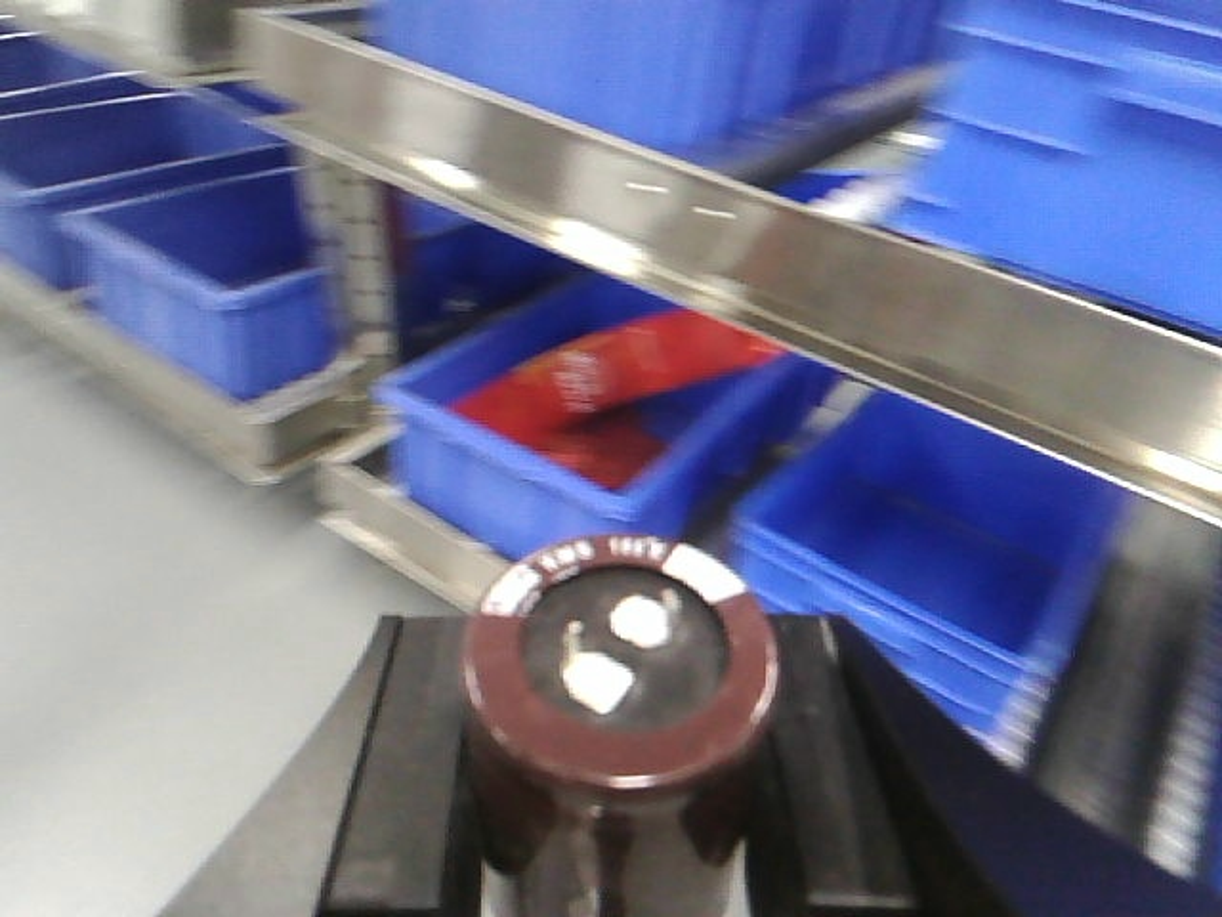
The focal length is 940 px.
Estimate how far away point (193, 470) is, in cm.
158.2
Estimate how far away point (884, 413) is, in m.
1.226
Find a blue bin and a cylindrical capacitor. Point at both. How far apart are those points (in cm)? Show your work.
Blue bin: at (201, 297), depth ≈ 117.5 cm
Cylindrical capacitor: at (621, 654), depth ≈ 10.3 cm
Offset across the image ≈ 54.1 cm
Depth offset = 117.5 − 10.3 = 107.2 cm
Total distance = √(offset across the image² + depth offset²) = √(54.1² + 107.2²) = 120.1 cm
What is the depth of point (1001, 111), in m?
0.556
